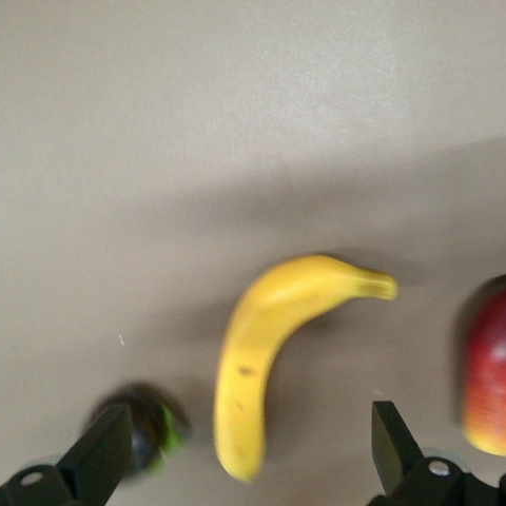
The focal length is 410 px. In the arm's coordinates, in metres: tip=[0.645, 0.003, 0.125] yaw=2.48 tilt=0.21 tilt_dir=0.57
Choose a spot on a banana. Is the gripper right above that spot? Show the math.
Banana: at (267, 353)
Spot straight below the gripper: (273, 316)
Offset right in the picture ≈ -0.005 m
Offset up in the picture ≈ -0.026 m
Picture right, in the arm's axes = (cos(yaw), sin(yaw)) = (cos(2.48), sin(2.48)) = (-0.789, 0.614)
Picture up, in the arm's axes = (-sin(yaw), cos(yaw)) = (-0.614, -0.789)
Move = offset right × picture right + offset up × picture up = -0.005 × (-0.789, 0.614) + (-0.026) × (-0.614, -0.789) = (0.020, 0.017) m
Target = tip + move = (0.645, 0.003) + (0.020, 0.017) = (0.665, 0.020) m
Distance to move = √(0.020² + 0.017²) = 0.026 m
Lined up (within 0.02 m)? 0.026 ≥ 0.02, so no
